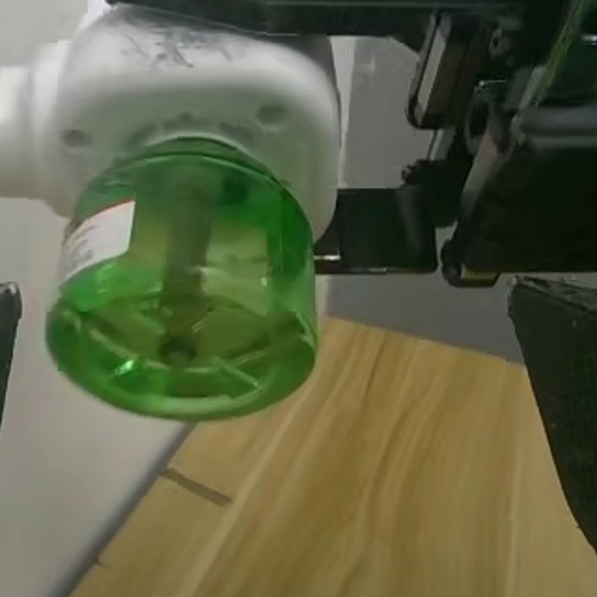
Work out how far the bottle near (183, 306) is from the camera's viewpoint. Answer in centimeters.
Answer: Around 10.0 cm
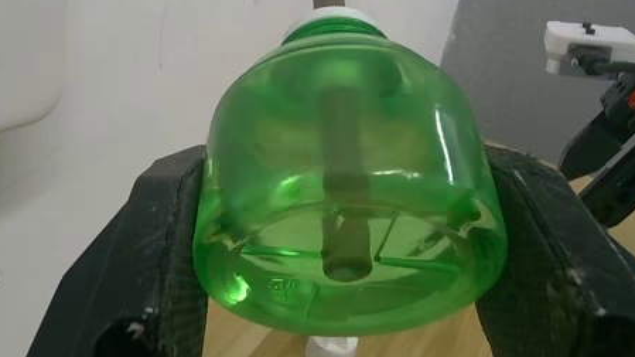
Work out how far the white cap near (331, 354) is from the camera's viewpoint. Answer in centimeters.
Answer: Around 30.0 cm
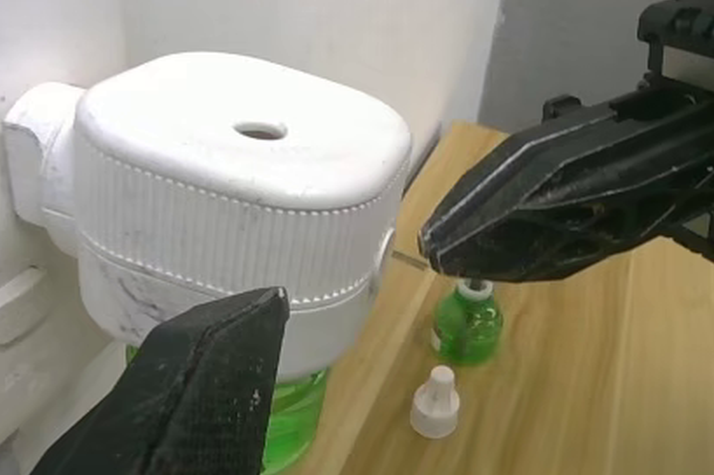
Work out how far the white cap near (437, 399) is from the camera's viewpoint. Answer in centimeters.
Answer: Around 34.9 cm
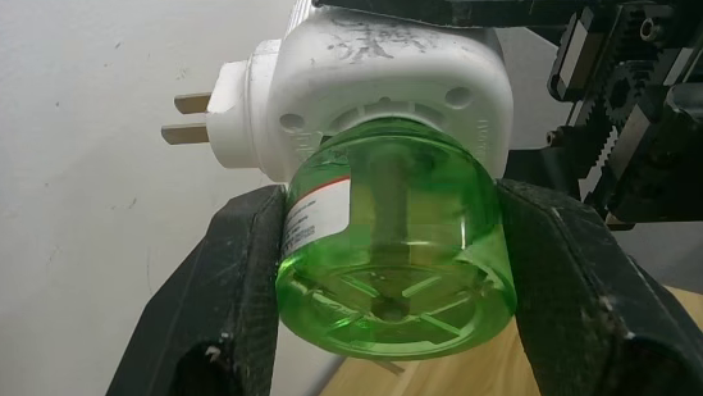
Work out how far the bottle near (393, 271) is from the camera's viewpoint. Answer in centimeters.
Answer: Around 7.6 cm
